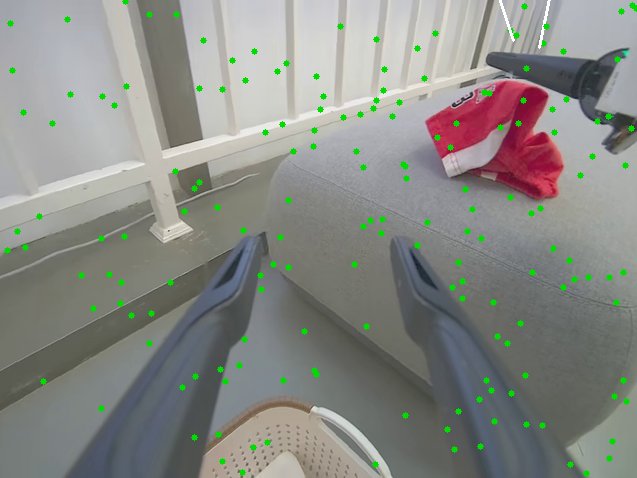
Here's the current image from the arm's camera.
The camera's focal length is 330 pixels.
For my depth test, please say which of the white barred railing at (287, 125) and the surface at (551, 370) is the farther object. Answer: white barred railing at (287, 125)
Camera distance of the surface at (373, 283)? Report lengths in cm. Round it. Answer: 44
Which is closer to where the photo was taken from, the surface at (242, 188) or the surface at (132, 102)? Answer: surface at (132, 102)
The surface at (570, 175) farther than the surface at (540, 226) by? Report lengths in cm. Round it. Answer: 7
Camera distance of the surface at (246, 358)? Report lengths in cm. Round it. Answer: 58
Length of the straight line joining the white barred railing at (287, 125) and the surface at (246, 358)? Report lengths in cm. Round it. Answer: 57
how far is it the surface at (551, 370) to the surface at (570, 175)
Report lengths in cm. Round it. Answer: 26
